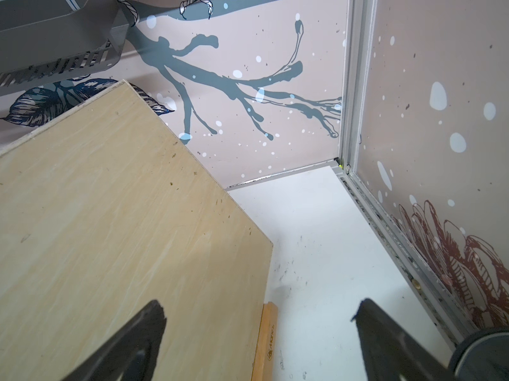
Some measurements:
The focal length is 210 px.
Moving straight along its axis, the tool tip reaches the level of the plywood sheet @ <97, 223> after 7.6 cm.
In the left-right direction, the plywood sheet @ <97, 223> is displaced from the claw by 12.9 cm left.
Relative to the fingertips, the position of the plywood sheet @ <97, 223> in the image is higher.
